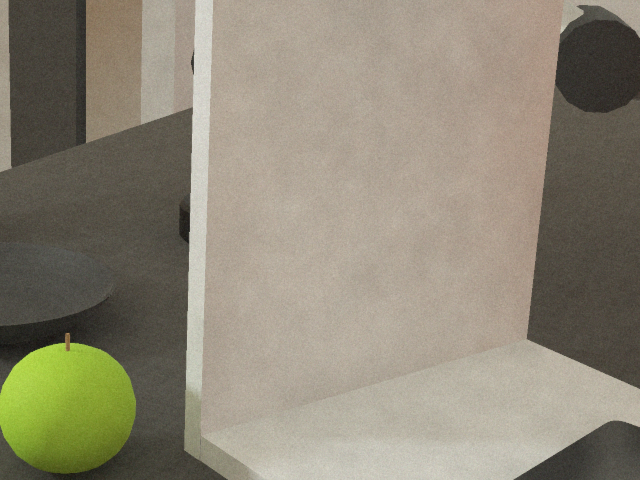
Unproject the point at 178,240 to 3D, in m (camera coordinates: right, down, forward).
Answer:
(-0.126, 0.000, 1.194)

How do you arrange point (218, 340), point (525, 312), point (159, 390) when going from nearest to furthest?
point (218, 340) → point (159, 390) → point (525, 312)

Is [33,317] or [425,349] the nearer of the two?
[425,349]

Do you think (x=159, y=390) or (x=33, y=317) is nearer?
(x=159, y=390)

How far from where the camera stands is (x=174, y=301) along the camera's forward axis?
1.050 metres

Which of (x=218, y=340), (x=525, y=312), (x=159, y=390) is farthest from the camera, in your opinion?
(x=525, y=312)

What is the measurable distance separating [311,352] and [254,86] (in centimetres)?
18.1

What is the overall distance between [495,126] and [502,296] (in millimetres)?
127

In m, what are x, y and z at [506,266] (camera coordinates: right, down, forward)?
(0.130, 0.018, 0.934)

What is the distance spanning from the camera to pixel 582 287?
1133 mm

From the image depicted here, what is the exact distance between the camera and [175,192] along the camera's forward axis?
1.337m

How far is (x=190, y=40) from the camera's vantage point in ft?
10.316

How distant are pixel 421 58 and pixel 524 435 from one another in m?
0.240

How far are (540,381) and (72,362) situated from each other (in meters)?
0.323

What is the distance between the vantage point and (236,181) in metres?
0.760

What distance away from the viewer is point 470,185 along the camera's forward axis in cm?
88.7

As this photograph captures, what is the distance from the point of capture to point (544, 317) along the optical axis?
106.1 centimetres

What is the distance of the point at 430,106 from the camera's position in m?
0.843

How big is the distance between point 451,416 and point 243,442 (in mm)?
137

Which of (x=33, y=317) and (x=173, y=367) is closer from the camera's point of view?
(x=173, y=367)

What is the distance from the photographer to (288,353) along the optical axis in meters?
0.823

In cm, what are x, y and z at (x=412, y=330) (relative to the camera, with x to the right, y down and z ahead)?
(6.1, 6.0, 89.0)

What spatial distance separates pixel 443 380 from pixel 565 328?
0.607 feet
